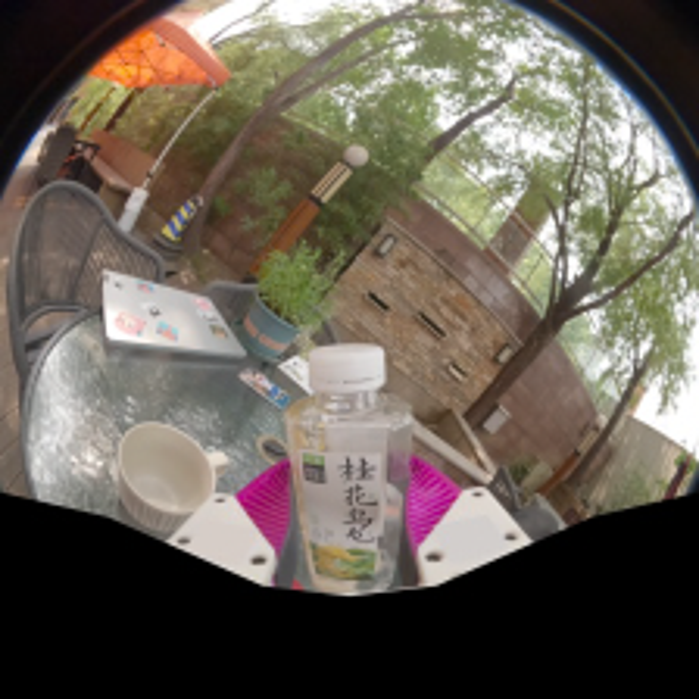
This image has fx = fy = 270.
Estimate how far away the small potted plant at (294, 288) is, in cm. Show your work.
True span ≈ 25.9 cm
Endpoints: (274, 357), (306, 249)
Span in the image = √((306 - 274)² + (357 - 249)²) = 113 px
Depth = focal length × true span / span in the image = 270 × 25.9 / 113 = 61.9 cm
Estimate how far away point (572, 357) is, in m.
3.49
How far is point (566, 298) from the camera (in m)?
2.89
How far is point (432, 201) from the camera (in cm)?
307.2
